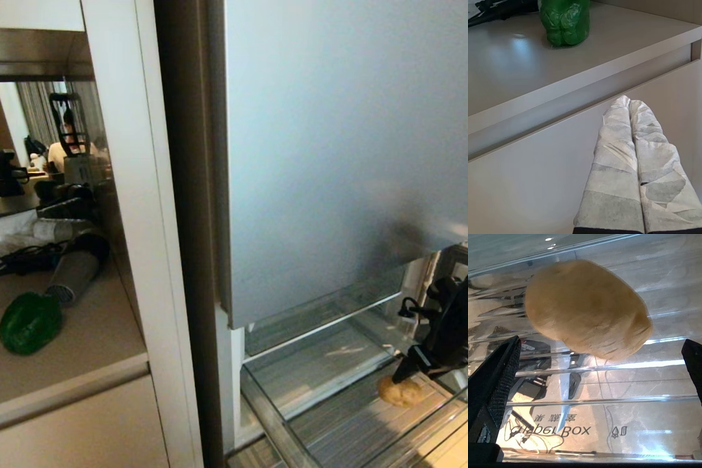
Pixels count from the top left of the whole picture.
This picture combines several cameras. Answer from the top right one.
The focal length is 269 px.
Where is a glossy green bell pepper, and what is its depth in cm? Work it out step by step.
Position in the image: (564, 13)
Opposite edges: (539, 14), (589, 13)
Apparent span = √((589 − 539)² + (14 − 13)²) = 50 px
Actual span ≈ 6.6 cm
Depth = focal length × actual span ÷ apparent span = 269 × 6.6 ÷ 50 = 35.5 cm
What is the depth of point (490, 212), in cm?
31.5
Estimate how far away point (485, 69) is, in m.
0.347
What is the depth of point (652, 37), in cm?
35.8
